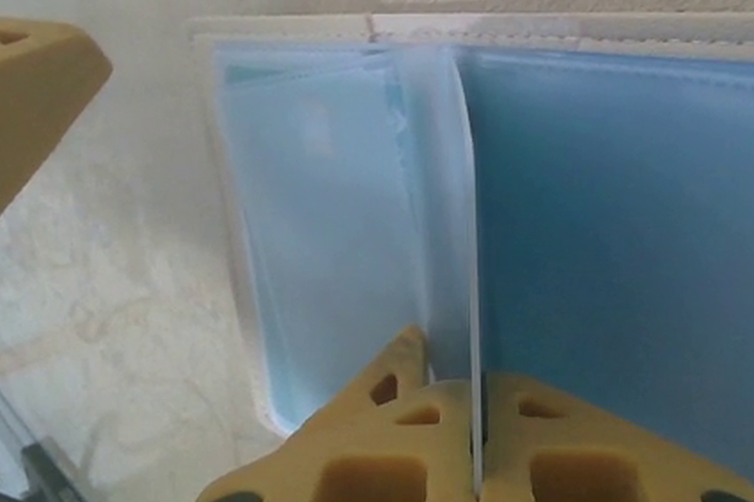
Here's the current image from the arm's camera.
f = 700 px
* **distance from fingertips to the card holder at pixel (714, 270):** 3.6 centimetres
